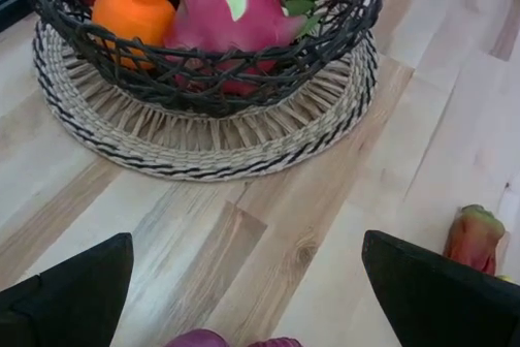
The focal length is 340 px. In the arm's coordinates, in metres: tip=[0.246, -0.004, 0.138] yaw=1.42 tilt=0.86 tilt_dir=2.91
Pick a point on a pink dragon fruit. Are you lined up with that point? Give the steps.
Pink dragon fruit: at (218, 26)
Spot straight below the gripper: (213, 317)
Offset right in the picture ≈ -0.006 m
Offset up in the picture ≈ 0.185 m
Picture right, in the arm's axes = (cos(yaw), sin(yaw)) = (cos(1.42), sin(1.42)) = (0.150, 0.989)
Picture up, in the arm's axes = (-sin(yaw), cos(yaw)) = (-0.989, 0.150)
Move = offset right * picture right + offset up * picture up = -0.006 * (0.150, 0.989) + 0.185 * (-0.989, 0.150) = (-0.184, 0.022) m
Target = tip + move = (0.246, -0.004) + (-0.184, 0.022) = (0.062, 0.018) m
Length of the move = sqrt((-0.184)^2 + 0.022^2) = 0.185 m
Lined up (within 0.02 m)? 0.185 >= 0.02, so no
